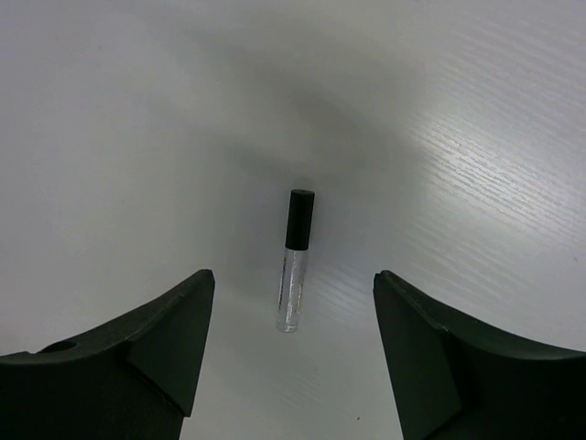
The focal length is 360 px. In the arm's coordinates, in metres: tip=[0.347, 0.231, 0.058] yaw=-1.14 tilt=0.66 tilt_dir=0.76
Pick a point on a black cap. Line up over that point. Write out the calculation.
Black cap: at (302, 199)
Where the gripper would land: (323, 232)
Gap right in the picture ≈ -0.010 m
Gap up in the picture ≈ 0.021 m
Picture right, in the arm's axes = (cos(yaw), sin(yaw)) = (cos(-1.14), sin(-1.14)) = (0.418, -0.909)
Picture up, in the arm's axes = (-sin(yaw), cos(yaw)) = (0.909, 0.418)
Move = gap right * picture right + gap up * picture up = -0.010 * (0.418, -0.909) + 0.021 * (0.909, 0.418) = (0.015, 0.018) m
Goal = tip + move = (0.347, 0.231) + (0.015, 0.018) = (0.362, 0.249) m
Distance to move = sqrt(0.015^2 + 0.018^2) = 0.023 m
Lined up already (within 0.02 m)? 0.023 >= 0.02, so no
